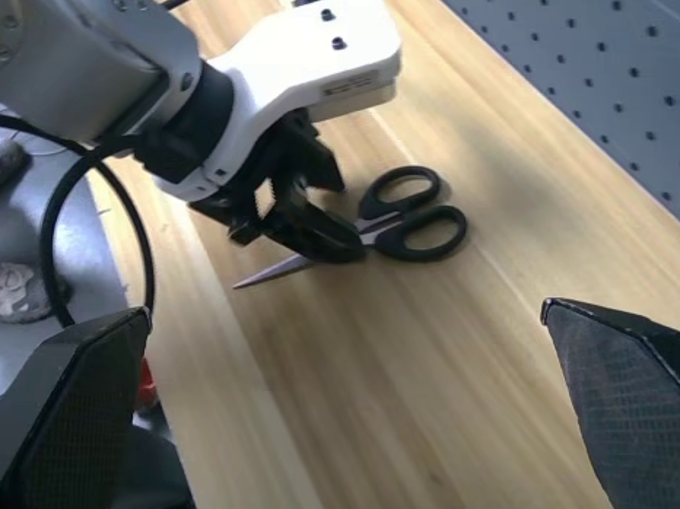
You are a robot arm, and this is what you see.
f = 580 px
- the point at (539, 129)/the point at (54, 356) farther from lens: point at (539, 129)
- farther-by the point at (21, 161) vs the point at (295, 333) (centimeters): 106
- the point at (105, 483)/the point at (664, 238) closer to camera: point at (105, 483)
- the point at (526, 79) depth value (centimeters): 40
